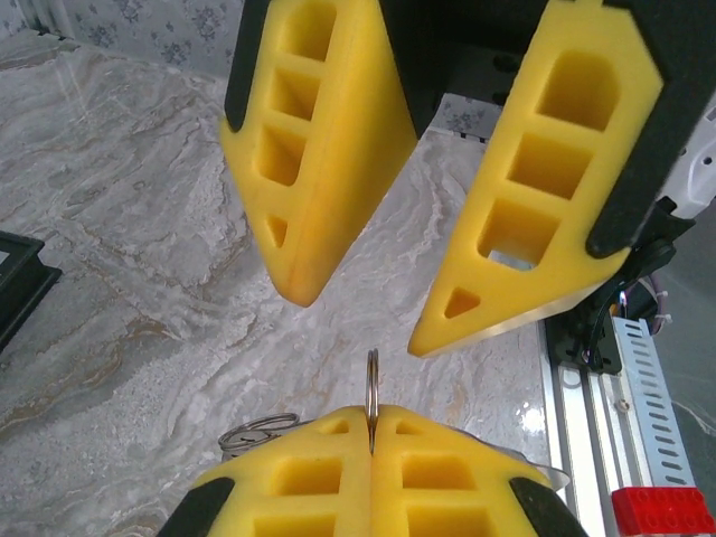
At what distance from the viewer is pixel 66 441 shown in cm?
31.0

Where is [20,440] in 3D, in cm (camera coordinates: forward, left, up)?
(30.6, 24.1, -12.0)

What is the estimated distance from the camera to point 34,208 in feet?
1.399

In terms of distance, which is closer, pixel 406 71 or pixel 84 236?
pixel 406 71

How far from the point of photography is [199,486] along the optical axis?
0.063 metres

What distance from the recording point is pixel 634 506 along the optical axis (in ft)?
1.081

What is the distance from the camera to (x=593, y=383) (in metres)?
0.414

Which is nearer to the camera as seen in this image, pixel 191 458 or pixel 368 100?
pixel 368 100

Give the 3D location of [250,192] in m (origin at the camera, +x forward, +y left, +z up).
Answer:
(0.089, 0.023, 0.015)

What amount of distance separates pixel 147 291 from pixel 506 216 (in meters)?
0.387

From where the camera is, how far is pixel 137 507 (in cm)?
29.3

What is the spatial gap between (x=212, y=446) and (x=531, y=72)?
33.4cm

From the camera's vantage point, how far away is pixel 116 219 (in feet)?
1.426

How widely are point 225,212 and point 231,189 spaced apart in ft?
0.113

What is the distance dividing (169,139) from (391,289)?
32.2 centimetres

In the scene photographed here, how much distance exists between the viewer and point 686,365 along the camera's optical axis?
442 mm

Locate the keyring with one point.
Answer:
[371, 386]

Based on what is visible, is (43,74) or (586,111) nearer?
(586,111)
